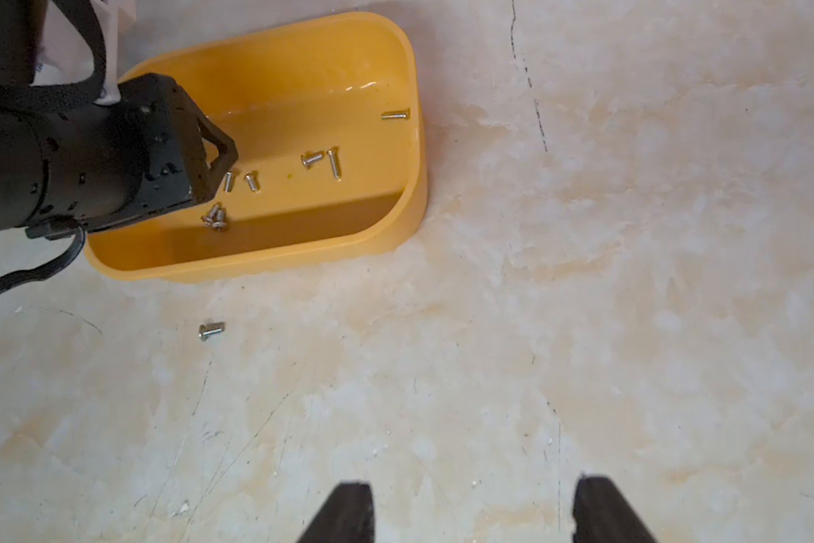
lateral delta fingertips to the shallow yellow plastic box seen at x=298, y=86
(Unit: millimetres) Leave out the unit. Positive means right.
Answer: -139
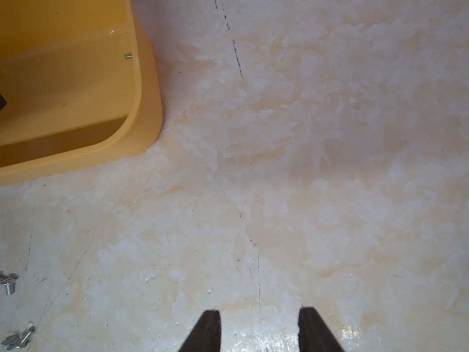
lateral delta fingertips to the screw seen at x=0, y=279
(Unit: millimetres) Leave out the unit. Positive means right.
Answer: -281
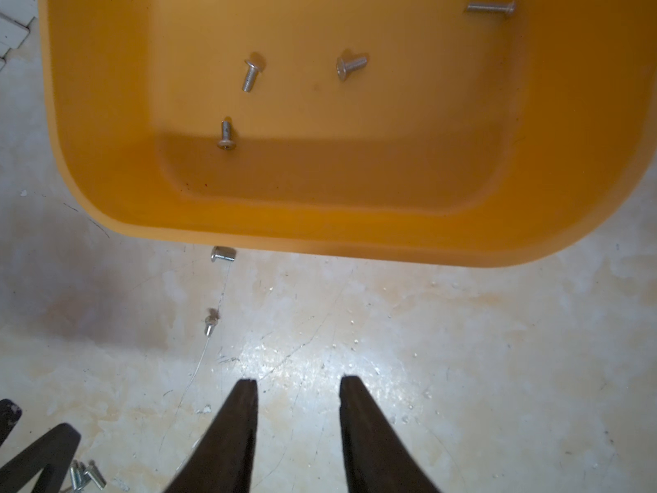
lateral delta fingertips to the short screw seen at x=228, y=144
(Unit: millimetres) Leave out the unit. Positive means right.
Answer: -43
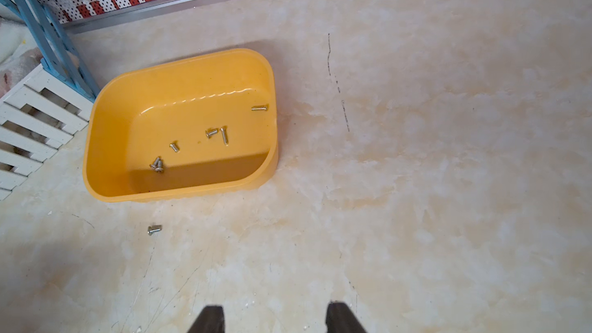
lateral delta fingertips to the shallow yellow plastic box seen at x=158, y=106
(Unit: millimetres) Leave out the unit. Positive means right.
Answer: -172
